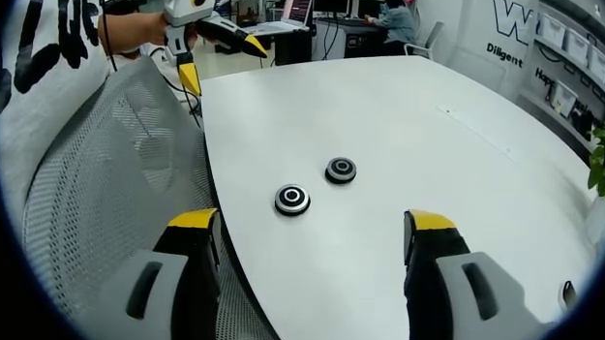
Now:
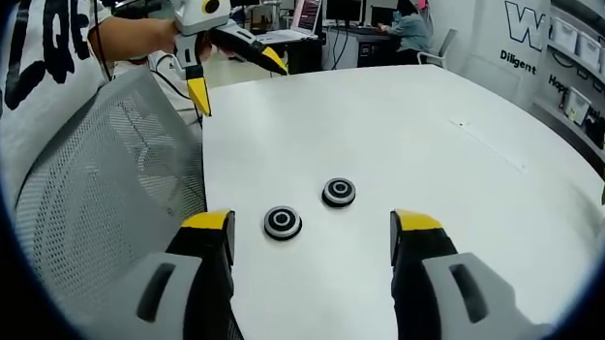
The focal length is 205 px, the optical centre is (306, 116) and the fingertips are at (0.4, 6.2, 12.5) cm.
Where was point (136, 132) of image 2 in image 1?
[140, 122]
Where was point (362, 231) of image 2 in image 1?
[364, 207]
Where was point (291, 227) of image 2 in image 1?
[301, 203]
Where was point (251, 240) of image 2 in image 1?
[263, 217]
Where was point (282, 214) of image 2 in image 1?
[292, 191]
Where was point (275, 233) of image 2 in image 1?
[286, 209]
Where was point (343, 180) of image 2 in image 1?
[344, 159]
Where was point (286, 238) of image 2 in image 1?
[296, 213]
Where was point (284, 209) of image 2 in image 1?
[293, 187]
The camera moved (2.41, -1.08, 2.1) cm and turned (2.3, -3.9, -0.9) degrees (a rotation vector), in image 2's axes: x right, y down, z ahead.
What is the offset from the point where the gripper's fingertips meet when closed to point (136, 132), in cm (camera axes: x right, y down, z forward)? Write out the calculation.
Same point in image 1: (140, 122)
Lens distortion: too large to triangulate
Depth by eye ≈ 20.1 cm
Right of the camera ≈ -22.4 cm
Down from the camera ≈ 2.1 cm
Offset = (right, down, depth) - fingertips = (-22.4, 2.1, 20.1) - (0.4, 6.2, 12.5) = (-22.8, -4.1, 7.6) cm
Between the fingers? no
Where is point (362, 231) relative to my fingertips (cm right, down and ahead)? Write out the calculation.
Same point in image 1: (364, 207)
Lens distortion: too large to triangulate
Depth by eye ≈ 21.2 cm
Right of the camera ≈ 6.7 cm
Down from the camera ≈ 13.9 cm
Offset = (right, down, depth) - fingertips = (6.7, 13.9, 21.2) - (0.4, 6.2, 12.5) = (6.3, 7.7, 8.7) cm
Between the fingers? no
